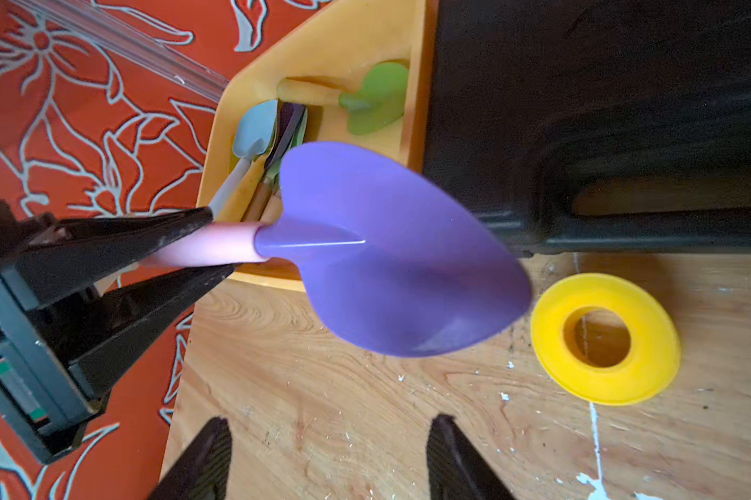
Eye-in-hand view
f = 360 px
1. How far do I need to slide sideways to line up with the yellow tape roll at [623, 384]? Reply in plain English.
That's 5.3 inches to the right.
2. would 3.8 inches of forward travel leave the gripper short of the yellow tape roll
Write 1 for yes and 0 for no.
0
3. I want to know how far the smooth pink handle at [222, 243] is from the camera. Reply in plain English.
The depth is 6.7 inches.
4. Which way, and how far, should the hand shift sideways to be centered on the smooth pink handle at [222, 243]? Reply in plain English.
2.1 inches to the left, roughly.
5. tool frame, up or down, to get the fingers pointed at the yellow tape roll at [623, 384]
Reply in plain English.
You'd move down.
